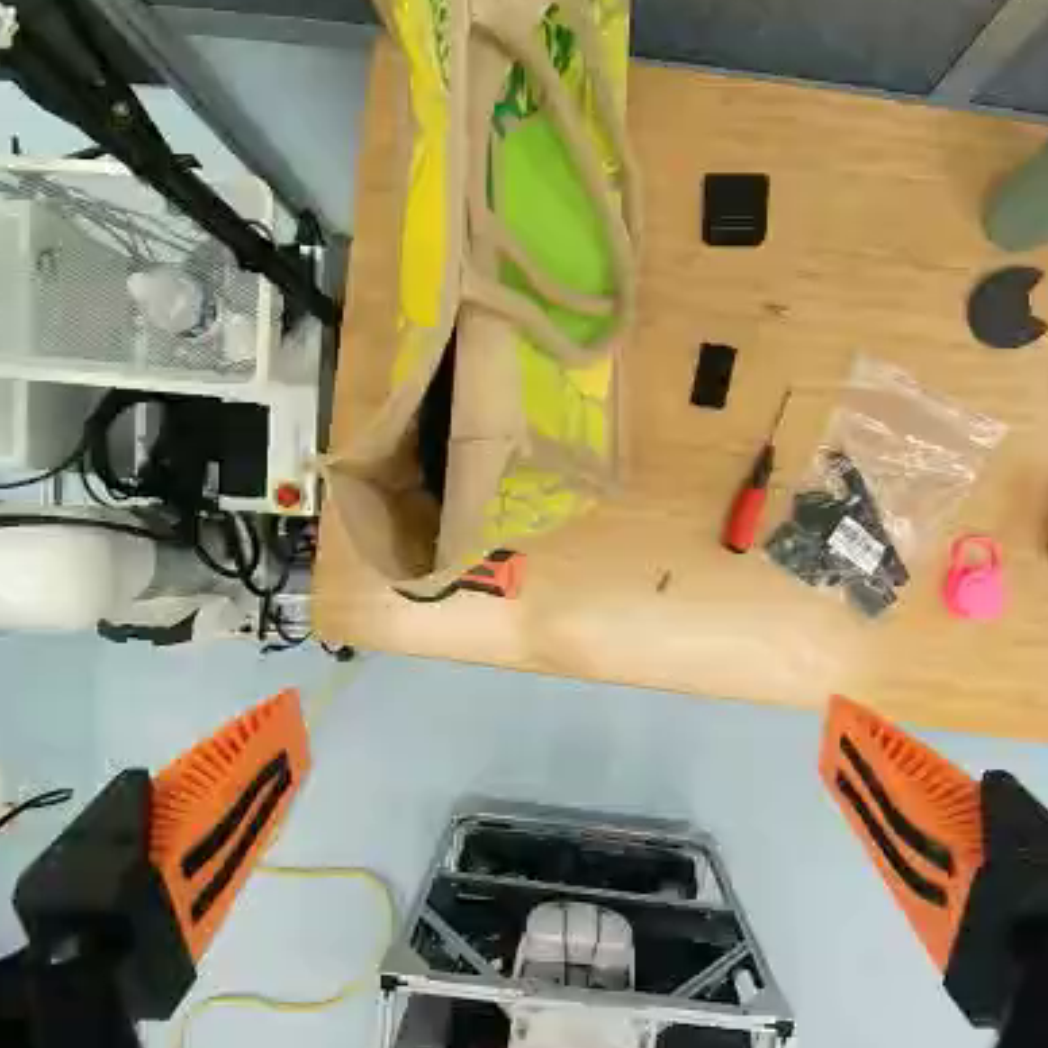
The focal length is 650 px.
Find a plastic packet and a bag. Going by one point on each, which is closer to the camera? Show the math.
Plastic packet: at (900, 455), depth ≈ 63.2 cm
Bag: at (498, 125), depth ≈ 41.1 cm
Comparison: 41.1 < 63.2
Closer: bag
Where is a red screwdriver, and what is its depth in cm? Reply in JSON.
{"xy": [749, 501], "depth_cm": 61.8}
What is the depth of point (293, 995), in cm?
141.3
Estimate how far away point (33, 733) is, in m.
1.391
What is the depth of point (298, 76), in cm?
74.6
